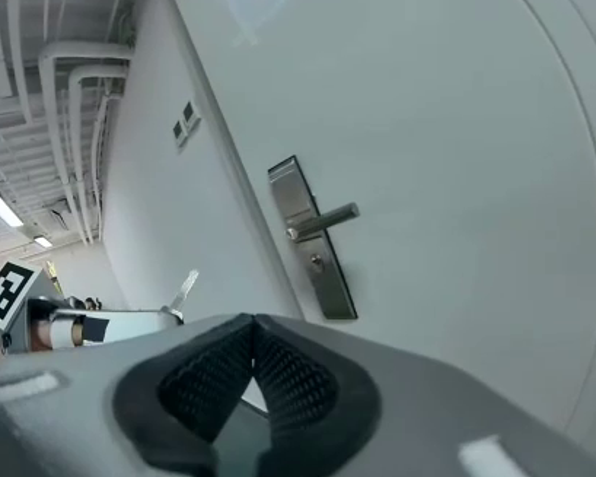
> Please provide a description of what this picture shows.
A tilted indoor view shows a pale door with a metal lever handle, a wall with switches, exposed ceiling pipes, and a black gripper in the foreground.
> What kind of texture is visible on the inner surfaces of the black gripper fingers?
A textured, grid-like pattern
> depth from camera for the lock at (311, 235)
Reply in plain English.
It's about 41.0 centimetres away.
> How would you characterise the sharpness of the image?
The image is rather soft, with noticeable blur in the foreground.
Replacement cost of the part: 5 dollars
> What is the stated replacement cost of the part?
The stated replacement cost of the part is 5 dollars.
